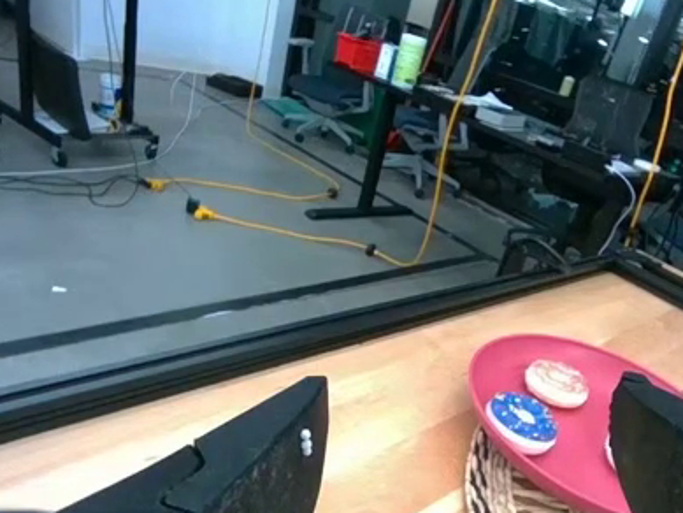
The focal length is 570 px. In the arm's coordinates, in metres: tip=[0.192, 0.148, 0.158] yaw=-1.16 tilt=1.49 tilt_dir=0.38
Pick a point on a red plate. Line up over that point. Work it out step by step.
Red plate: at (589, 475)
Going straight down, the gripper lands: below the picture
Gap right in the picture ≈ 0.152 m
Gap up in the picture ≈ 0.200 m
Picture right, in the arm's axes = (cos(yaw), sin(yaw)) = (cos(-1.16), sin(-1.16)) = (0.399, -0.917)
Picture up, in the arm's axes = (-sin(yaw), cos(yaw)) = (0.917, 0.399)
Move = gap right · picture right + gap up · picture up = 0.152 · (0.399, -0.917) + 0.200 · (0.917, 0.399) = (0.244, -0.060) m
Goal = tip + move = (0.192, 0.148) + (0.244, -0.060) = (0.436, 0.088) m
Length of the move = √(0.244² + (-0.060)²) = 0.251 m
Lined up before the move (within 0.02 m)? 0.251 ≥ 0.02, so no
